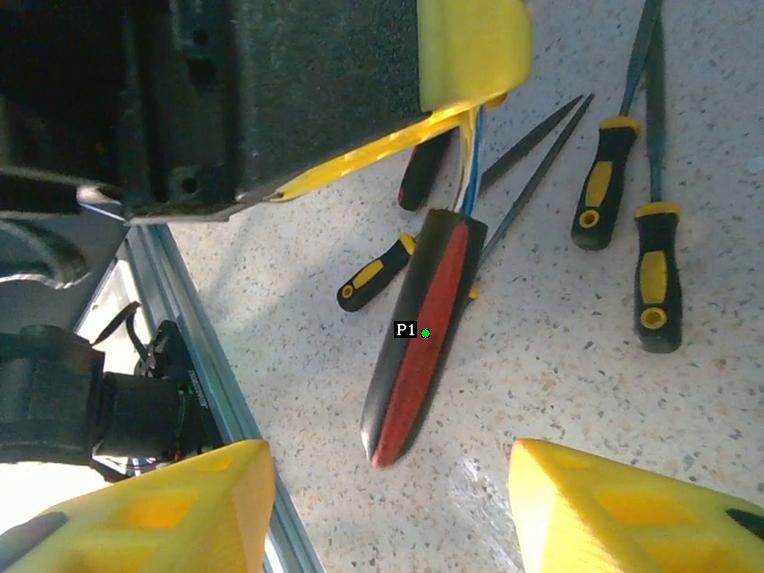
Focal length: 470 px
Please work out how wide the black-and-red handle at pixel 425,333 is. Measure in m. 0.015 m.
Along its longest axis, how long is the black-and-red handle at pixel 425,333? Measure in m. 0.065 m.
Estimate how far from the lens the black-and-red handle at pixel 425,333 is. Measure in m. 0.109 m.
